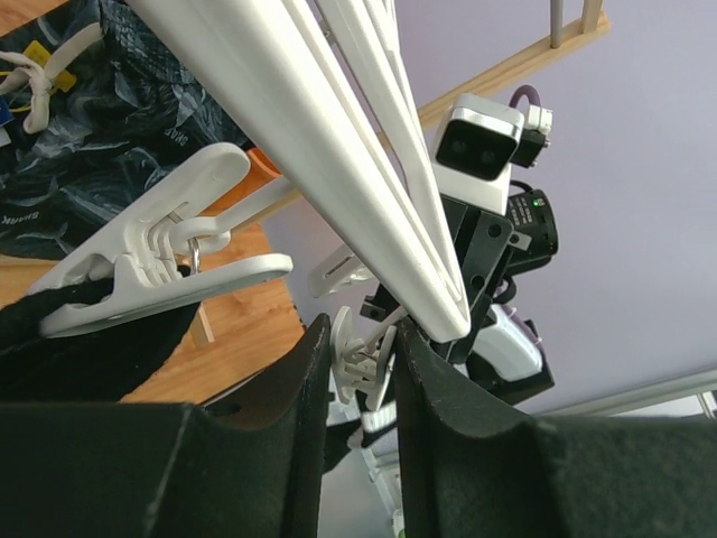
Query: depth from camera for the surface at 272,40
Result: The depth is 0.065m.
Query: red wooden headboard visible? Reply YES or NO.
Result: NO
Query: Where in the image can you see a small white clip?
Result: 361,364
